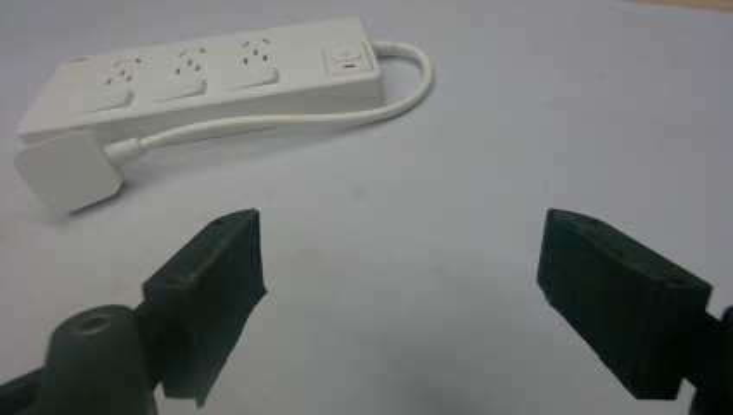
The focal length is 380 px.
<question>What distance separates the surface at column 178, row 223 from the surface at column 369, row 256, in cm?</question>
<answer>10.0 cm.</answer>
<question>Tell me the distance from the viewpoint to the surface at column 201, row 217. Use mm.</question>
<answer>194 mm.</answer>
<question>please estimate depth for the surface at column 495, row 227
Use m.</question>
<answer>0.177 m.</answer>
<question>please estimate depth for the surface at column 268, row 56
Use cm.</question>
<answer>24.5 cm.</answer>
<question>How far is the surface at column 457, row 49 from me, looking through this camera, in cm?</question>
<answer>28.2 cm.</answer>
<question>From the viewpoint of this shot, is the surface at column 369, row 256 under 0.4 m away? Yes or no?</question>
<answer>Yes.</answer>
